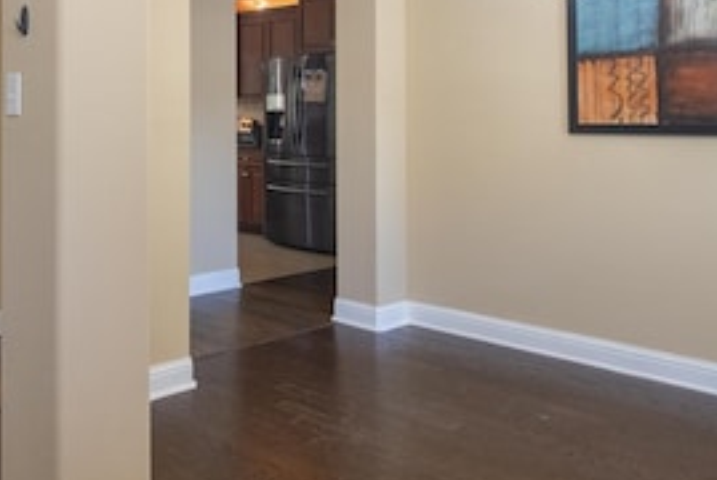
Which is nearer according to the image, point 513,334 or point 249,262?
point 513,334

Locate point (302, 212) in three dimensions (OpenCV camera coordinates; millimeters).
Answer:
(-547, -266, 7314)

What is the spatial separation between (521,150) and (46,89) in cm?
312

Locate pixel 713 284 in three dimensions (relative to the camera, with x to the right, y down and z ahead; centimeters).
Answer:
(150, 16, 403)

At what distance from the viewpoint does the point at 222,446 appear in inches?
121

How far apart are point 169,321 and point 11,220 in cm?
168

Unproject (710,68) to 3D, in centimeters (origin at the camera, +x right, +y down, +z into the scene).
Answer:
(150, -79, 390)

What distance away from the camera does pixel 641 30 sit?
159 inches

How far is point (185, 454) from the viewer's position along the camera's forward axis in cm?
296

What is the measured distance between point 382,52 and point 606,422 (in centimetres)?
220

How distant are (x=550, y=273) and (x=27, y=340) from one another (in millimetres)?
3093

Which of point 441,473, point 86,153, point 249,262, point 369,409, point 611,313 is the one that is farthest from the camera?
point 249,262

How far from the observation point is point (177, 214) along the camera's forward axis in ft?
11.8

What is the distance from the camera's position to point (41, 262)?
1.88 metres

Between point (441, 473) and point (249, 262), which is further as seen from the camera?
point (249, 262)

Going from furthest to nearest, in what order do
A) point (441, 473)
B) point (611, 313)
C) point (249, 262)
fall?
point (249, 262) → point (611, 313) → point (441, 473)

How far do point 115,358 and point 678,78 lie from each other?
119 inches

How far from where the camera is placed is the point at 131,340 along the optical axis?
206 centimetres

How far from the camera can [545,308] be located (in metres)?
4.52

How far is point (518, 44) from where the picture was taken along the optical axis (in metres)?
4.41

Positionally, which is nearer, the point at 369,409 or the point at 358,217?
the point at 369,409

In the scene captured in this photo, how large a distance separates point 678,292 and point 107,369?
2.95 metres

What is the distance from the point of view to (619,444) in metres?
3.43
